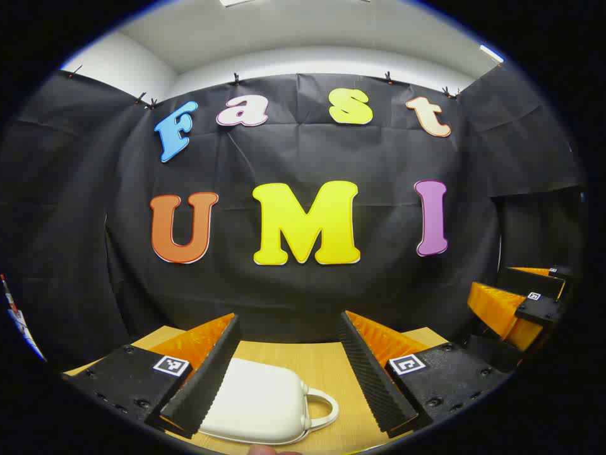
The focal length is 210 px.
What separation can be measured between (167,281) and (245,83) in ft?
3.51

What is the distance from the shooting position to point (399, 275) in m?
0.68

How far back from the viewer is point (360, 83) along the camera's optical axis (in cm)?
73.6

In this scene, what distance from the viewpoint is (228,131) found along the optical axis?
0.69 m

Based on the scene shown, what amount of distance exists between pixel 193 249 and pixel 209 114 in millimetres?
661

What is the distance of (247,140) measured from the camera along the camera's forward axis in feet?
2.23

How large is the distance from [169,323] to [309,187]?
0.84 metres

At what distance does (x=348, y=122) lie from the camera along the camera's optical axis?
707 millimetres

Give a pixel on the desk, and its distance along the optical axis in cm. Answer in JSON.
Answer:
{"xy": [326, 360], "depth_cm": 49.6}

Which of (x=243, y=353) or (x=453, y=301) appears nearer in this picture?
(x=243, y=353)

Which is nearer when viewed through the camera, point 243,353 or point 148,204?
point 243,353

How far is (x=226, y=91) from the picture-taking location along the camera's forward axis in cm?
71.1

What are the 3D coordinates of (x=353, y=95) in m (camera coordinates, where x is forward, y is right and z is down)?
(0.720, 0.237, -0.683)

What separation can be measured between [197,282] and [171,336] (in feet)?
0.90

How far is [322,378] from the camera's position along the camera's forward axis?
1.322 feet

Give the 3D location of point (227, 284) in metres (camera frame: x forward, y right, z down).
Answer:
(0.644, -0.261, 0.223)

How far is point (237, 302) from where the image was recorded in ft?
2.10
